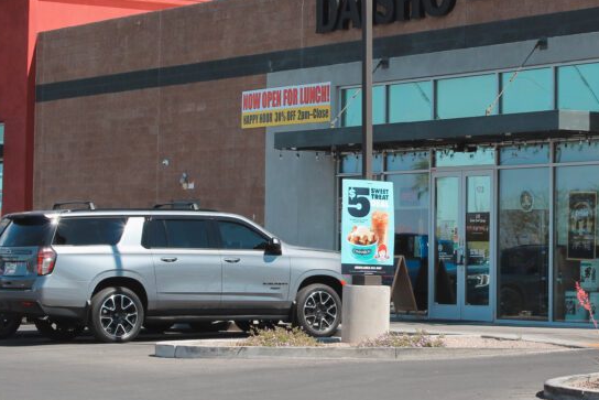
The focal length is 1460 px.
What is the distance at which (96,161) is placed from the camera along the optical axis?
3635 centimetres

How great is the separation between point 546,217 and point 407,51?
474 cm

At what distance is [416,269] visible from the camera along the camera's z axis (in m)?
27.4

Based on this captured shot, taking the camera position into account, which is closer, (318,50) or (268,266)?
(268,266)

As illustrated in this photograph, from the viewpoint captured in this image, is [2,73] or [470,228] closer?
[470,228]

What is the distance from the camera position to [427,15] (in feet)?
89.5

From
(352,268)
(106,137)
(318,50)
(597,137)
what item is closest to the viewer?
(352,268)

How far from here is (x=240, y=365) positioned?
18110mm

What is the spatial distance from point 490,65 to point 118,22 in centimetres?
1279

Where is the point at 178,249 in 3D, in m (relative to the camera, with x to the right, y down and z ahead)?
(-1.75, 0.72, 21.43)

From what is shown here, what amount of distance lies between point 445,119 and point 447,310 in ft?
12.0

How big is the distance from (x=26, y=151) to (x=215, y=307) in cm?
1843

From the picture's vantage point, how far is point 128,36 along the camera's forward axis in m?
35.5

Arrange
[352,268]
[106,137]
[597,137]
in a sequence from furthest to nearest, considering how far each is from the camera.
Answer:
[106,137] → [597,137] → [352,268]

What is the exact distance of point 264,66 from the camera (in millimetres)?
31216

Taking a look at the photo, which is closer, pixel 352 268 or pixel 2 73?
pixel 352 268

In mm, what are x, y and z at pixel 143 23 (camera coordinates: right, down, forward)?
(-3715, -4202, 34975)

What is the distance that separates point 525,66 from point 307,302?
637 cm

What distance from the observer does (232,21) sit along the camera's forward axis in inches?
1267

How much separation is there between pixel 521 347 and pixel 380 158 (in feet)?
30.1

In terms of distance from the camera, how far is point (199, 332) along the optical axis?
23.8 meters

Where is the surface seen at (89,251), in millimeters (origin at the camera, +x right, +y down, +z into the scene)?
(-2952, 726, 20824)

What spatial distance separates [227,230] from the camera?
71.6ft
